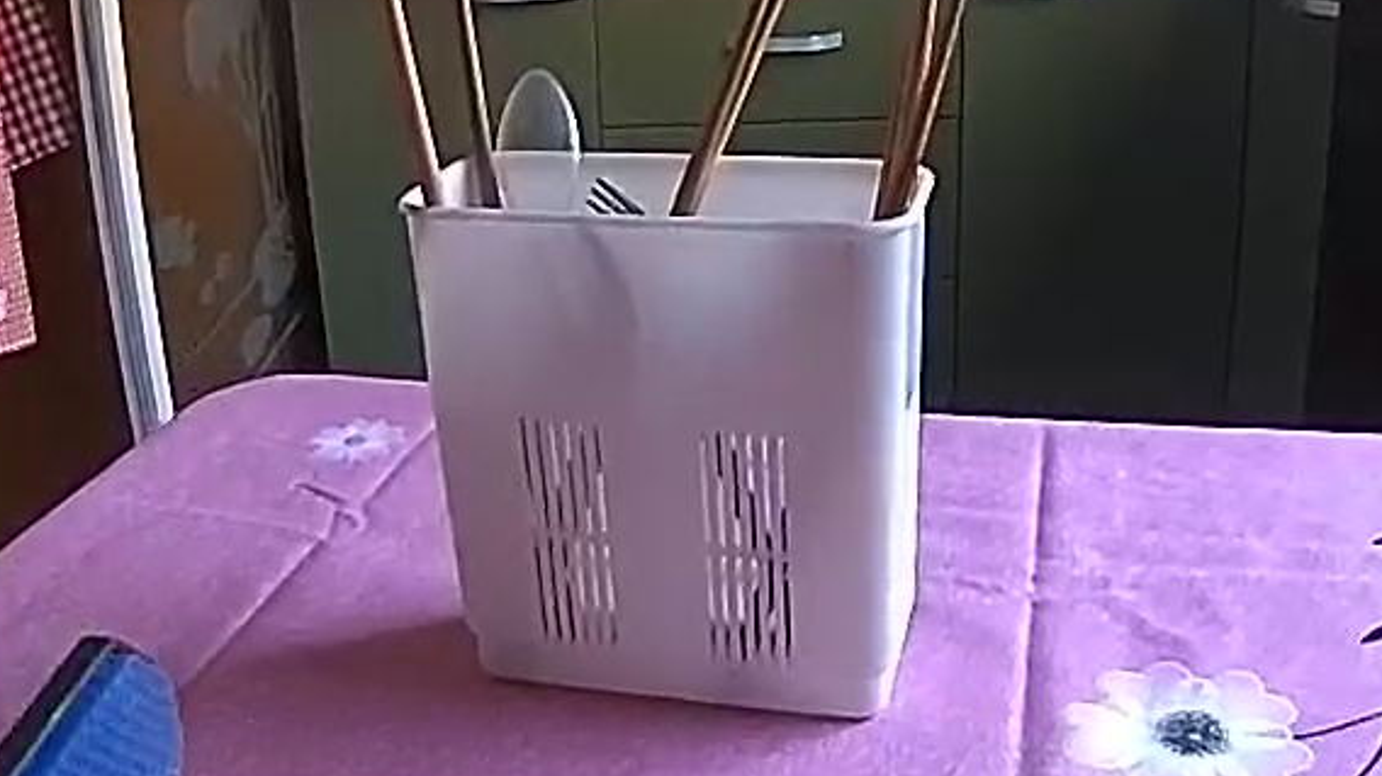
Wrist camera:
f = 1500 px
Width of the white utensil basket seen at (680, 412) please. Use inches.
about 5.5 inches
What is the depth value of the white utensil basket seen at (680, 412)? Use inches.
about 16.0 inches
